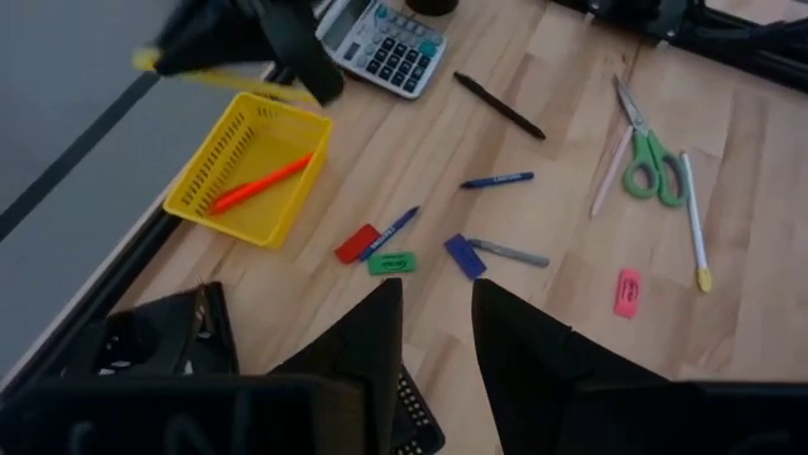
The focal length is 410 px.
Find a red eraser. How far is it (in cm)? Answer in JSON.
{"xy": [366, 235], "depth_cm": 43.4}
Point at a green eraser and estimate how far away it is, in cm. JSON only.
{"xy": [397, 263], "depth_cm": 42.3}
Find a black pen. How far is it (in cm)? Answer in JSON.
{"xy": [463, 80], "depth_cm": 52.6}
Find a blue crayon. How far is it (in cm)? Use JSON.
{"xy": [408, 215], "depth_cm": 44.6}
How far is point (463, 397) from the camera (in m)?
0.381
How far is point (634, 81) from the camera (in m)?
0.547
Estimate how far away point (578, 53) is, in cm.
56.2
